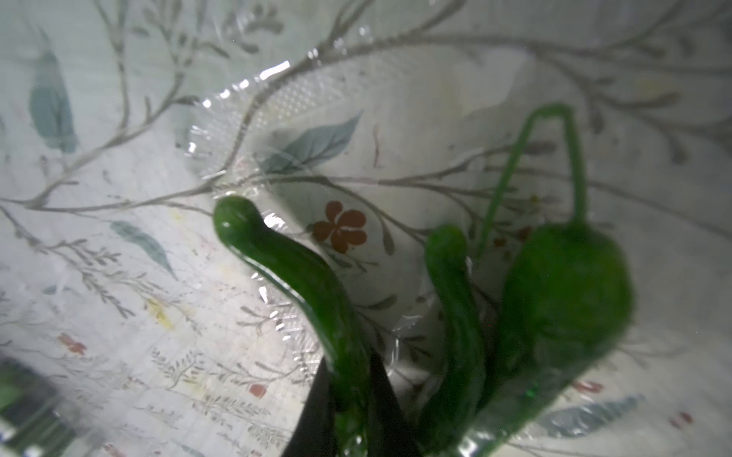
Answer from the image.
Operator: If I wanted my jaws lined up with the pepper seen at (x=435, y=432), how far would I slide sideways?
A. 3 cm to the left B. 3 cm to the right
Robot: B.
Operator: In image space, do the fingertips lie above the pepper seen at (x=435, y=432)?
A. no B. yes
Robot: B.
